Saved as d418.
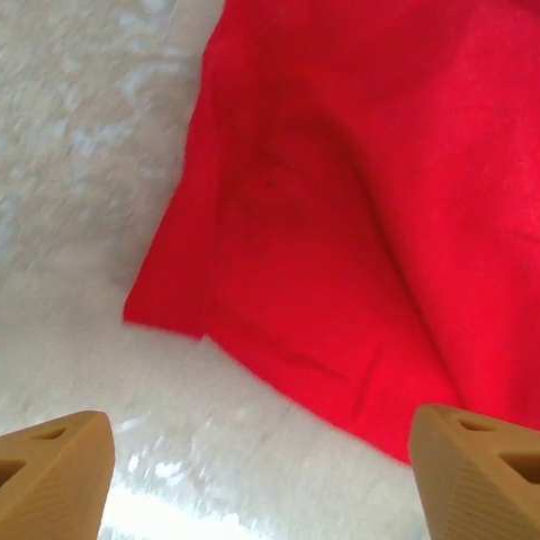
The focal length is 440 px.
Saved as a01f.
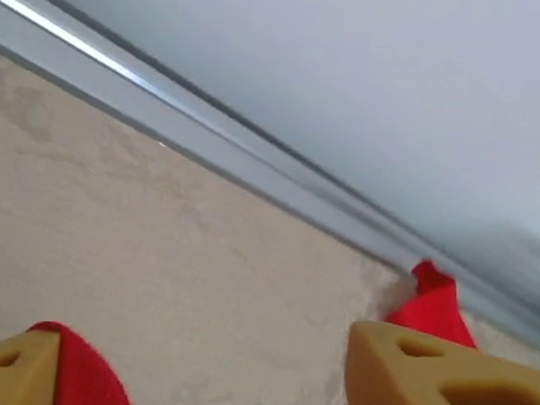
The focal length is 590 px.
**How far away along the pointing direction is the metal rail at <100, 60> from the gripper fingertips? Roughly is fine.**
9 inches

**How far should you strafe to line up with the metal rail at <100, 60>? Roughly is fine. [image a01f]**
left: 2 inches

